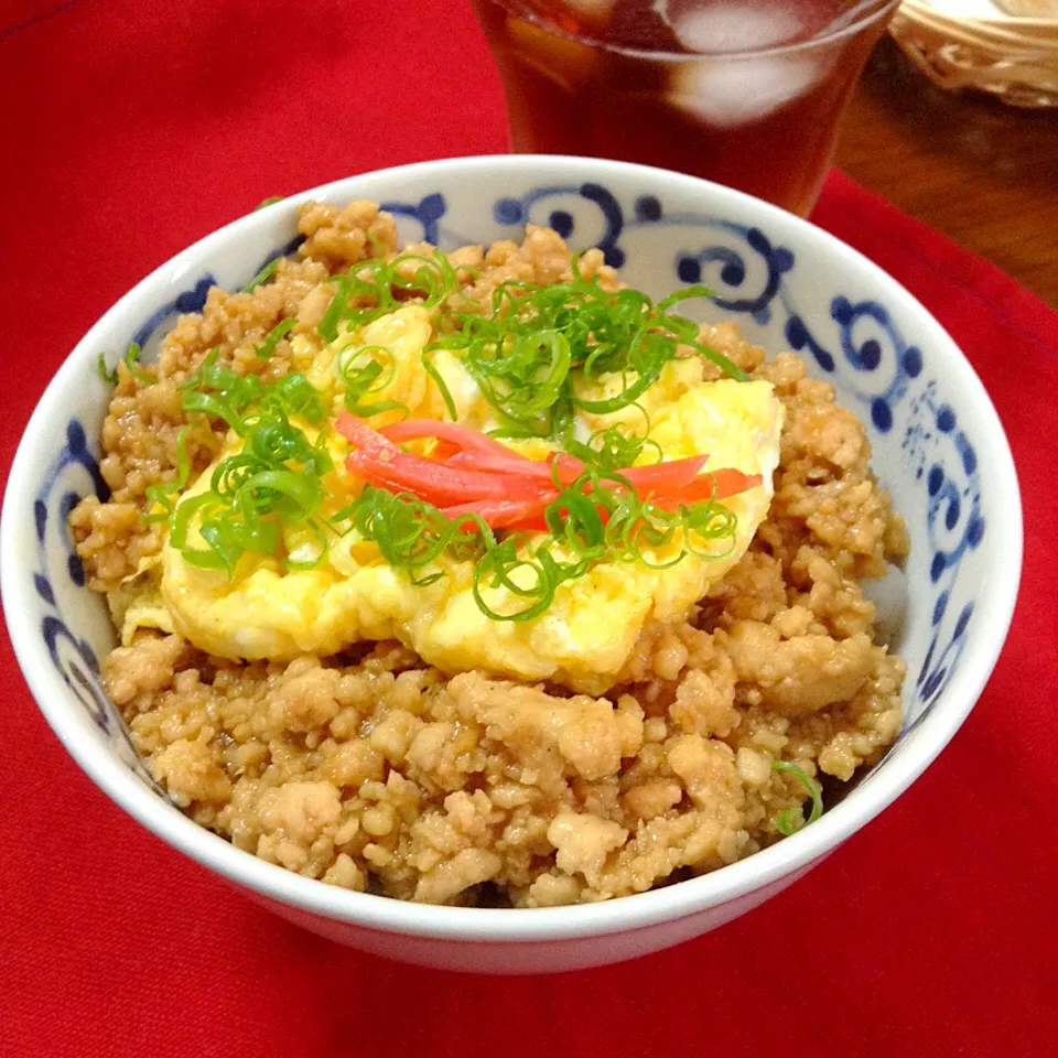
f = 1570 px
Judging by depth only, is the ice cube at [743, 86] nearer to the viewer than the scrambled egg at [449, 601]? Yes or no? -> No
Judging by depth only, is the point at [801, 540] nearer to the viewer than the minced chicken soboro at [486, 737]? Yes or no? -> No
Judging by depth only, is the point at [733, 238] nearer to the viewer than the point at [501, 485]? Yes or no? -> No
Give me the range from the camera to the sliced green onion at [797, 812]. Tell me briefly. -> It's 0.230m away.
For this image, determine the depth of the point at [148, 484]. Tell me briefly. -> I'd estimate 0.257m.
